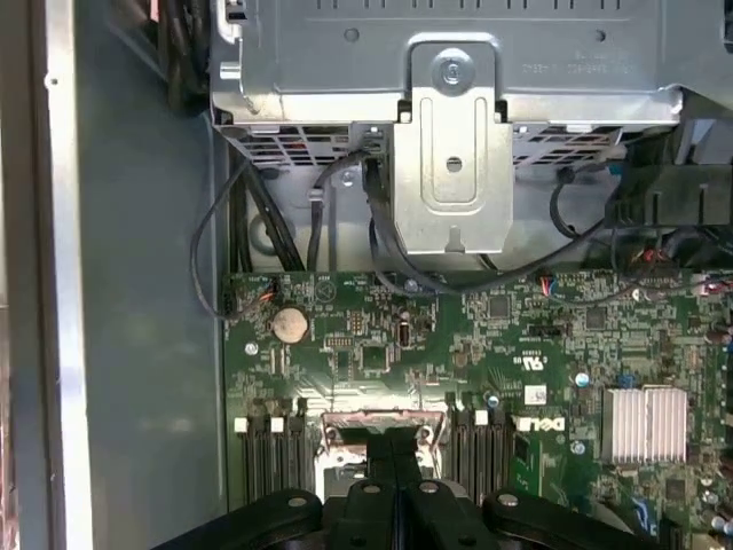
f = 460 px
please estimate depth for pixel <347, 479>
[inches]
I'd say 11 in.
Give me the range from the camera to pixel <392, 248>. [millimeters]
Maybe 199 mm.
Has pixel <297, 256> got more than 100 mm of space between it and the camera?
yes
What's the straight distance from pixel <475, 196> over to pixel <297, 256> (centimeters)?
They're about 13 cm apart.
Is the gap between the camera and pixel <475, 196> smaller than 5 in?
no
